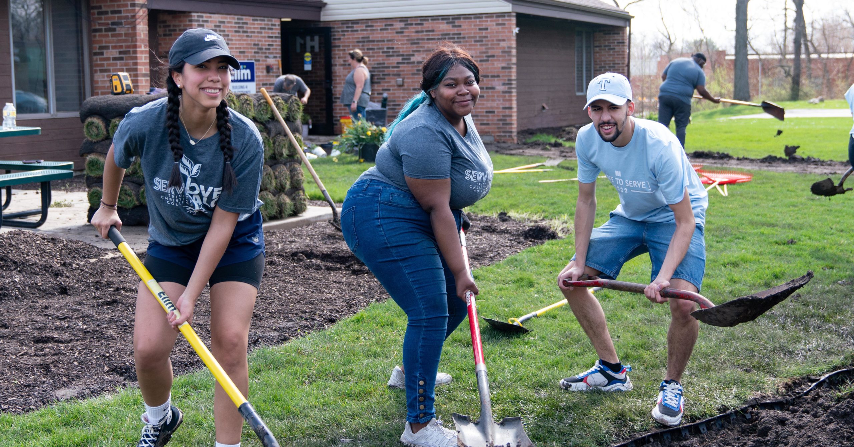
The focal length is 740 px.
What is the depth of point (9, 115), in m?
8.922
